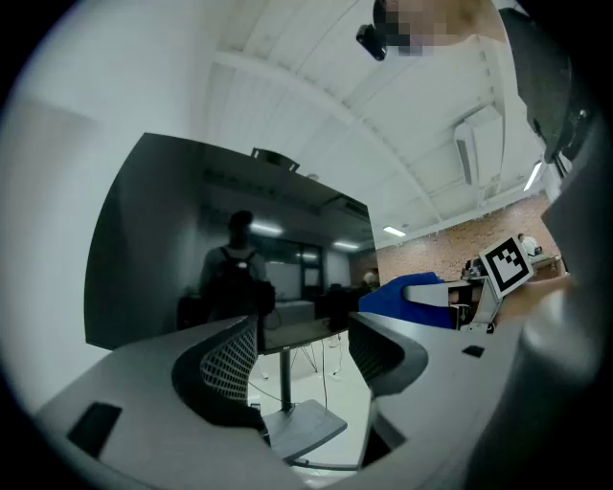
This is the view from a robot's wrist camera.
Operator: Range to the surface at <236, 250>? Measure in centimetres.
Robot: Maybe 35 centimetres.
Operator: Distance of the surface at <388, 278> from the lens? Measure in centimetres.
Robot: I'd say 438 centimetres.
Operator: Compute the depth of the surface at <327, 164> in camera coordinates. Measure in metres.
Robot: The depth is 1.89 metres.
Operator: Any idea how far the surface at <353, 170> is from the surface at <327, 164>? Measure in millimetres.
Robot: About 451 millimetres.
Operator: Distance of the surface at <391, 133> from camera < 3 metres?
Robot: yes
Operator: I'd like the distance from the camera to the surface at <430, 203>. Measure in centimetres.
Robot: Roughly 255 centimetres from the viewpoint.
